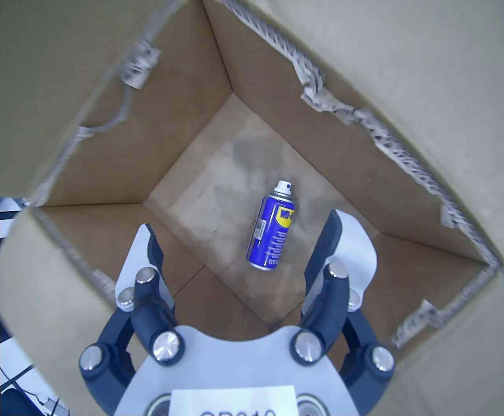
The length of the blue spray can is what?
11.6 cm

